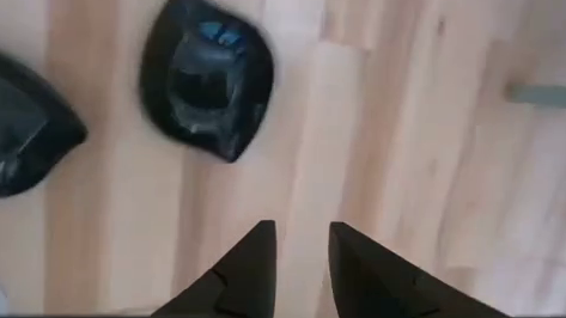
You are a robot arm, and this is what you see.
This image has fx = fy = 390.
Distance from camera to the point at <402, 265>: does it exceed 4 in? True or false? false
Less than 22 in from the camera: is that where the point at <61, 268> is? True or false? true
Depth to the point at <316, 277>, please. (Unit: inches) about 13.5 in
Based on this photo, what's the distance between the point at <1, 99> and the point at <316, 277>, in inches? about 10.6 in
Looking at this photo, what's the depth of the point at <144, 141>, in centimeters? about 26.9 cm
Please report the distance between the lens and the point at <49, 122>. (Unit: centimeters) about 22.7 cm
